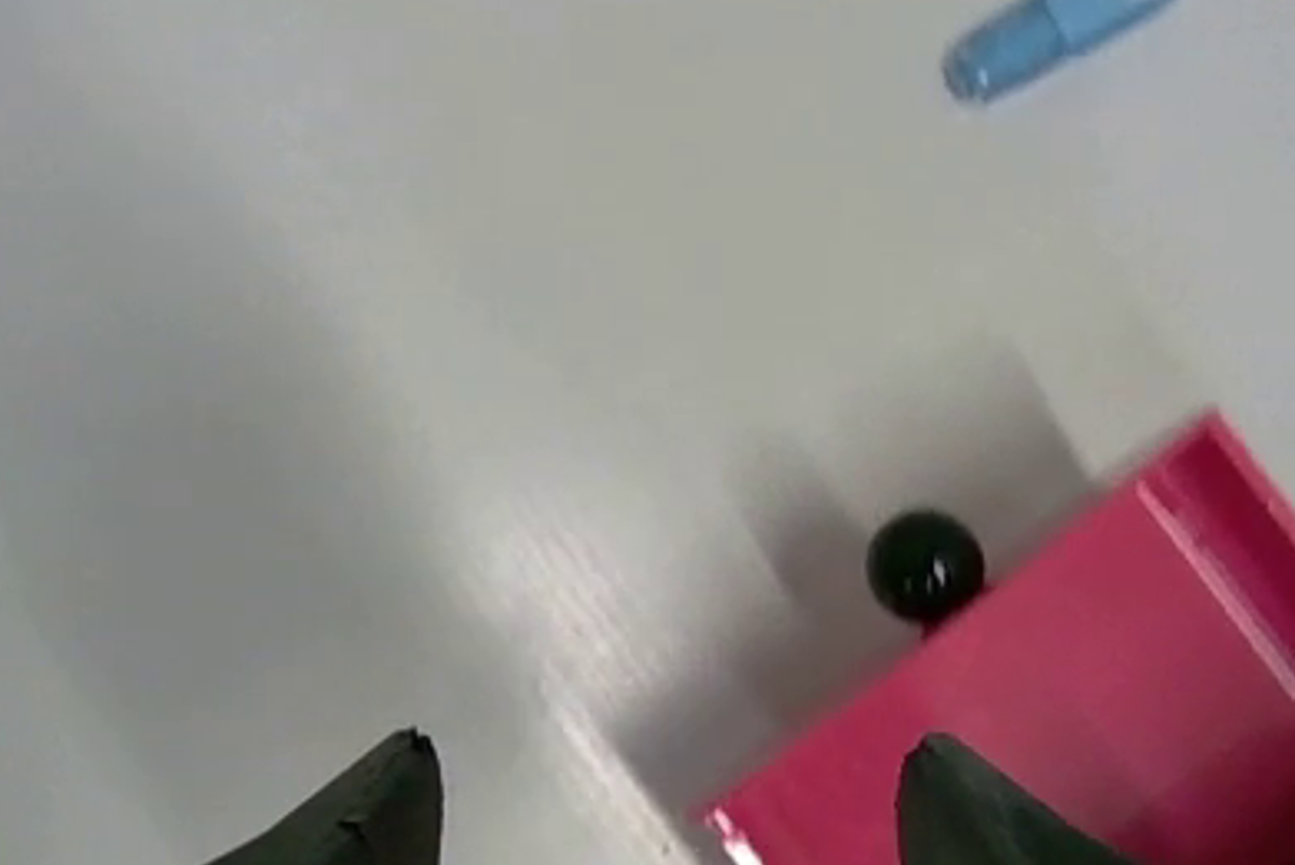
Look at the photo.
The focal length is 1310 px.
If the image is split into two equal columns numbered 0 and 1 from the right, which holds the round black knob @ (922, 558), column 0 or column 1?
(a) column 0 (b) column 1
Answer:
a
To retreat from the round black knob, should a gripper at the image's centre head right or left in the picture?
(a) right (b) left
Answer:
b
